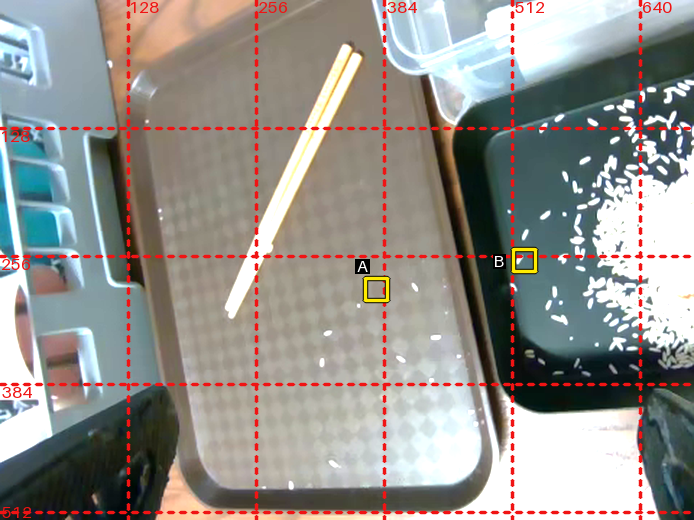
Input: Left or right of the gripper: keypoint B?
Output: right
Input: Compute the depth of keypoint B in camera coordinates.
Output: 31.1 cm
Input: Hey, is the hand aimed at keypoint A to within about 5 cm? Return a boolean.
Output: false
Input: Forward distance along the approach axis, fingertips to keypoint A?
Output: 24.0 cm
